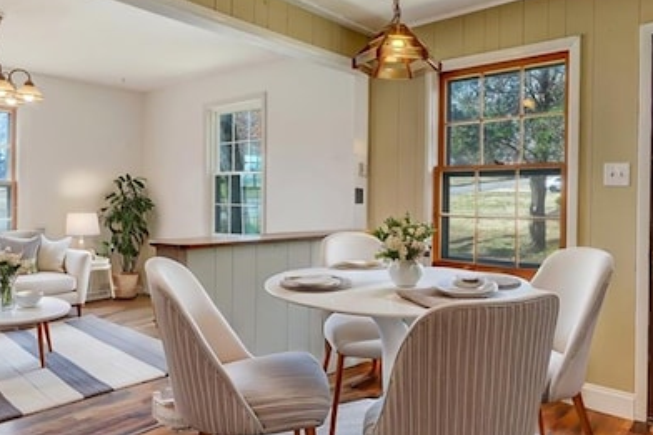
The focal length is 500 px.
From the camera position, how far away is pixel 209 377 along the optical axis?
162cm

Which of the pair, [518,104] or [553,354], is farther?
[518,104]

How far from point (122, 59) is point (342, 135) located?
241 cm

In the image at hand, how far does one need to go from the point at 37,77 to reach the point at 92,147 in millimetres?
916

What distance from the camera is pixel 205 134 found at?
5.63 metres

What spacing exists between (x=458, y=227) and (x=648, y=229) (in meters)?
1.19

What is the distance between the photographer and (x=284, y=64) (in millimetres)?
4666

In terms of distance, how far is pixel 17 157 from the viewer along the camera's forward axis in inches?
225

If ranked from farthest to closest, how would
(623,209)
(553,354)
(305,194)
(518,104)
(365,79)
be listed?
(305,194)
(365,79)
(518,104)
(623,209)
(553,354)

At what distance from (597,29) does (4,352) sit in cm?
466

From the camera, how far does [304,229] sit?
451cm

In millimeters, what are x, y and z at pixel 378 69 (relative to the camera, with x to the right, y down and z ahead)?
(252, -698, 2324)

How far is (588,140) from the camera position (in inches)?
106

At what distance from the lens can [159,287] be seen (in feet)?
5.32

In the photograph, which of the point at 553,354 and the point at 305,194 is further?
the point at 305,194

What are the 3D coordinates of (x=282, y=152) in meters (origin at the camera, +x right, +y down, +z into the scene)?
(-0.39, -0.61, 4.71)

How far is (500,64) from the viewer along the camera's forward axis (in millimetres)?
3107

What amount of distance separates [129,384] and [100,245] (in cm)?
333

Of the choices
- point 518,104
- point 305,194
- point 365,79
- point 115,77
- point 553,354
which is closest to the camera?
point 553,354

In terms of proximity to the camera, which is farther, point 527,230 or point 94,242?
point 94,242

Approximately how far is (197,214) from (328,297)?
4.24m

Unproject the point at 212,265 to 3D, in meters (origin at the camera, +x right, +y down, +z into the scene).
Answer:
(-0.61, 0.26, 2.82)

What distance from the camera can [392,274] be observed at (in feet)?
6.69
